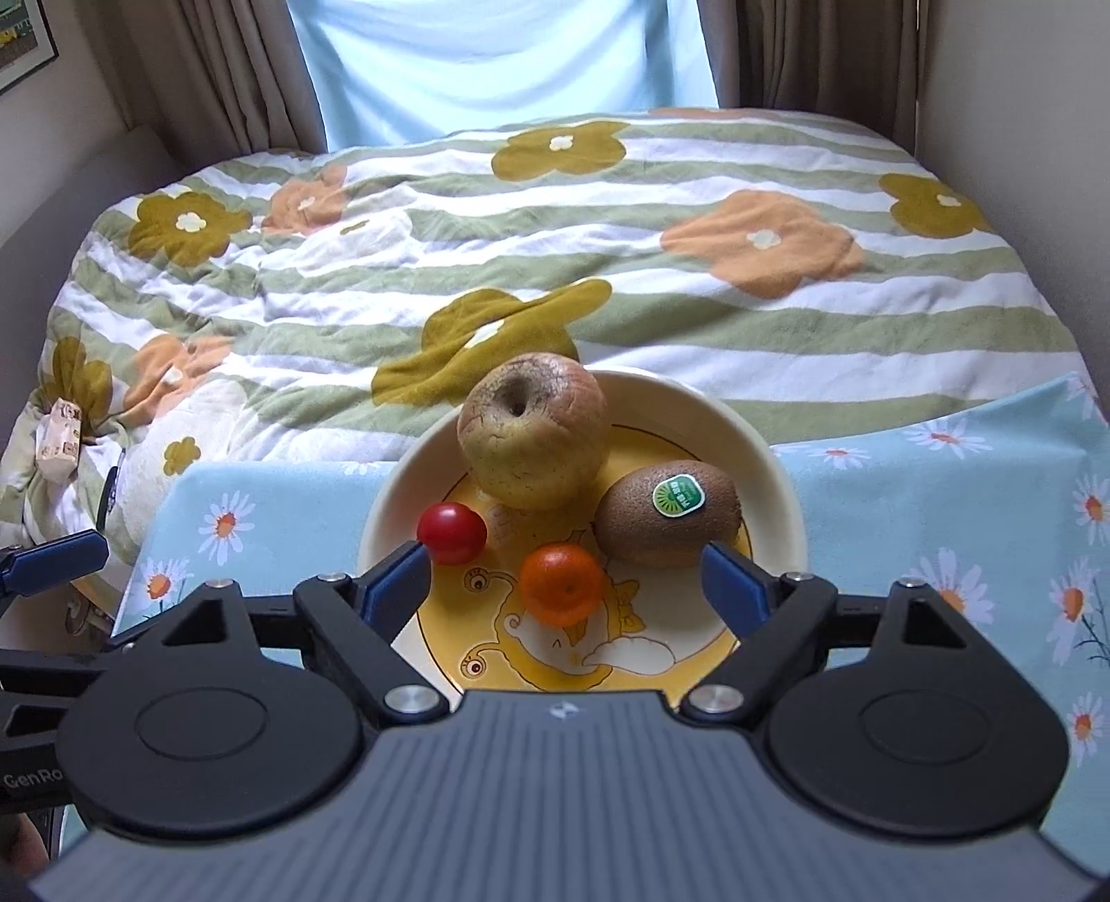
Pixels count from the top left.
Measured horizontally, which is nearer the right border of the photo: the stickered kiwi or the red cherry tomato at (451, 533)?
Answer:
the stickered kiwi
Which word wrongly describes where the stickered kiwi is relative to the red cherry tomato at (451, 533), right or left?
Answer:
left
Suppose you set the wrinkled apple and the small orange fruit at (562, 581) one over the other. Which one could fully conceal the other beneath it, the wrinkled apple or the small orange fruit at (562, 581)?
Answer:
the wrinkled apple
